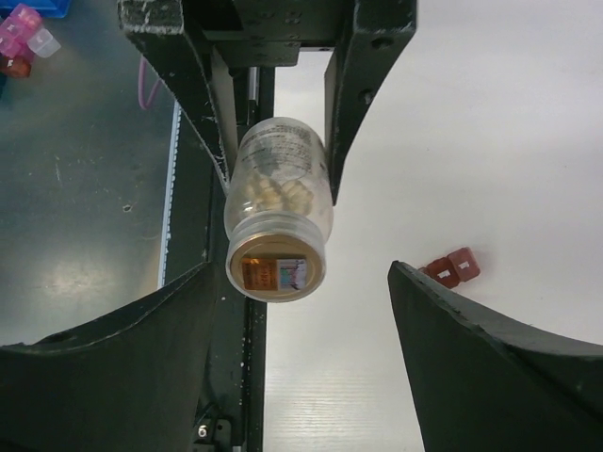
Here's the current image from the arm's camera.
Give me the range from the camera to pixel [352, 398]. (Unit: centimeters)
It's about 46.5 cm away.
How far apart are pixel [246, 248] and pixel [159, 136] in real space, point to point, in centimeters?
approx 50.2 cm
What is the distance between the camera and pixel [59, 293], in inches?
Depth: 21.0 in.
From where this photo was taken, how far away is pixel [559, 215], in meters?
Roughly 0.485 m.
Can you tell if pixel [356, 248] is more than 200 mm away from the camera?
Yes.
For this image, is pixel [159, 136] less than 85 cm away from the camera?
Yes.
